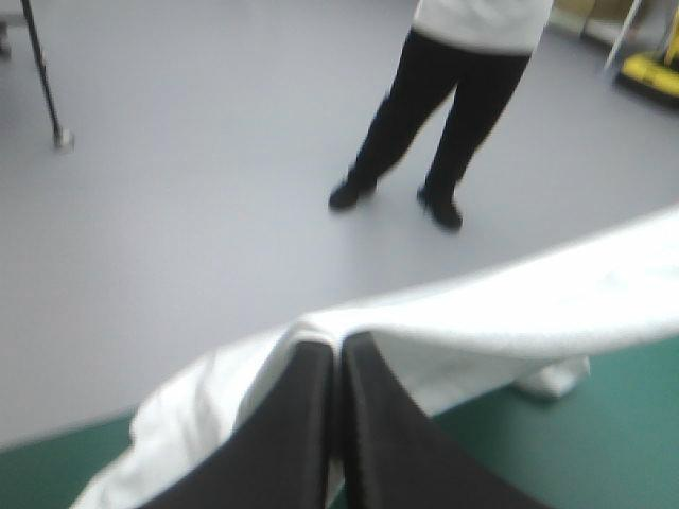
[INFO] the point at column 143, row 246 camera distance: 1.57 metres
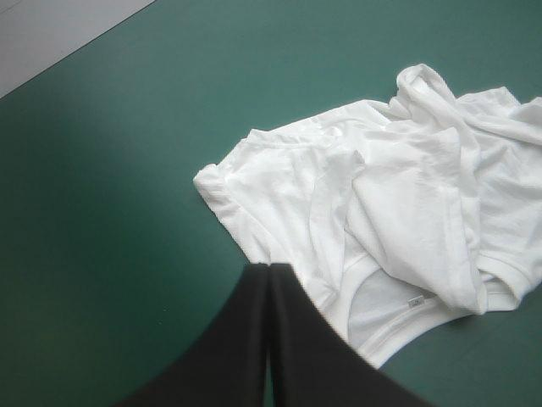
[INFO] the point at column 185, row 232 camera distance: 0.48 metres
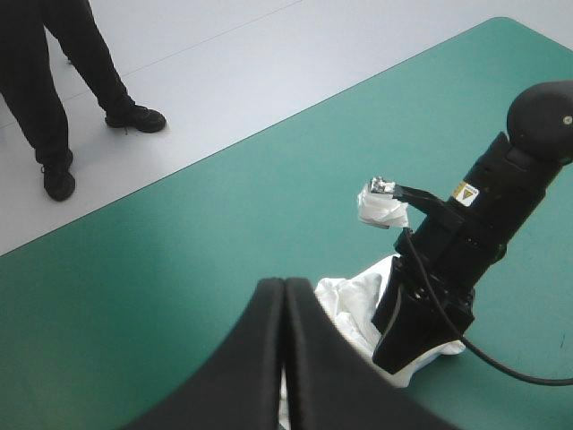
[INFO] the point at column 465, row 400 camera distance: 0.47 metres
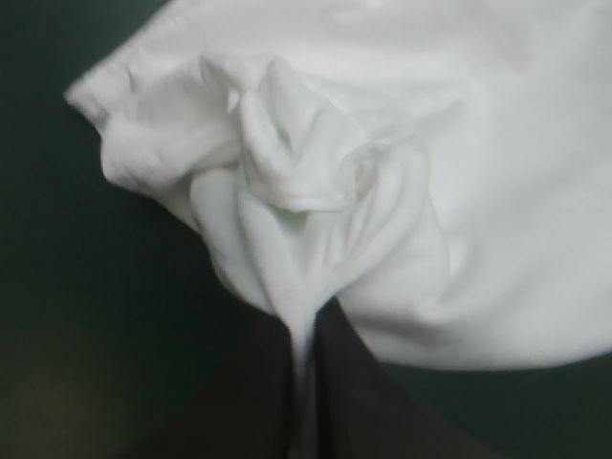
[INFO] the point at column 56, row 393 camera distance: 0.26 metres
